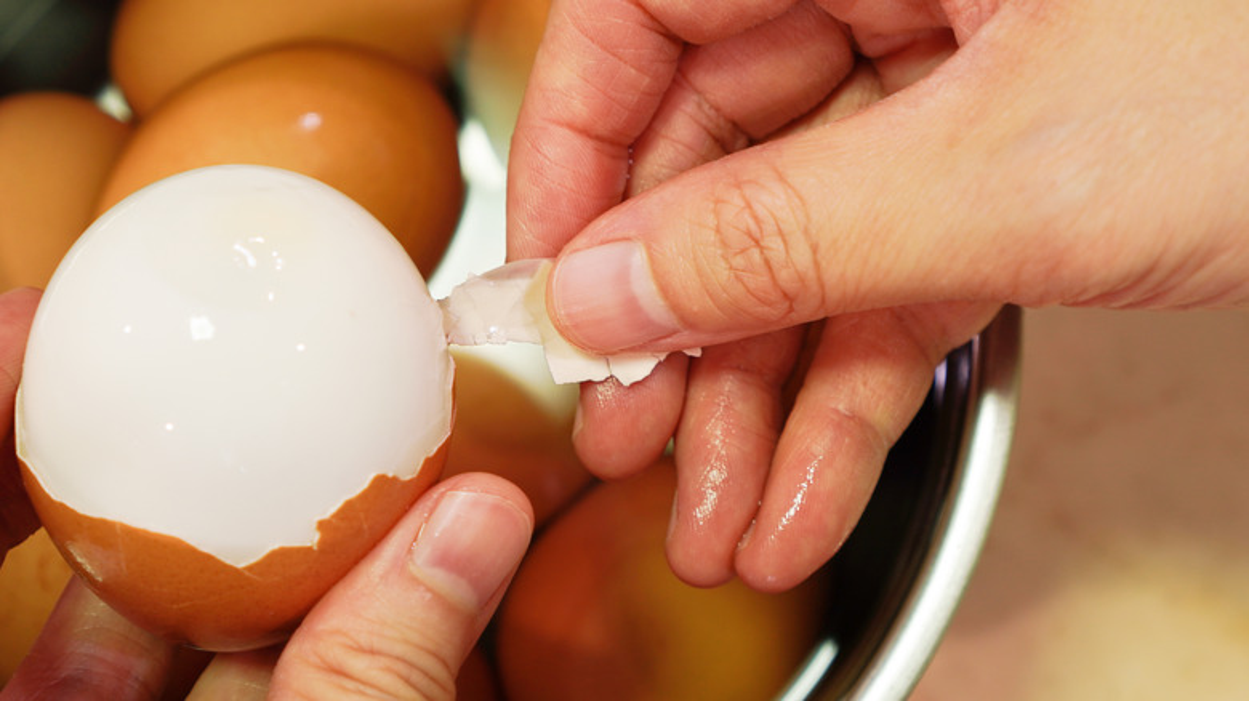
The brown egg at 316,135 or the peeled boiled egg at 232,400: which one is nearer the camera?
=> the peeled boiled egg
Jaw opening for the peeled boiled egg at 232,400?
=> 0.043 m
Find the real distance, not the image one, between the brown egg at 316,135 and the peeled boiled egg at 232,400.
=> 0.062 m
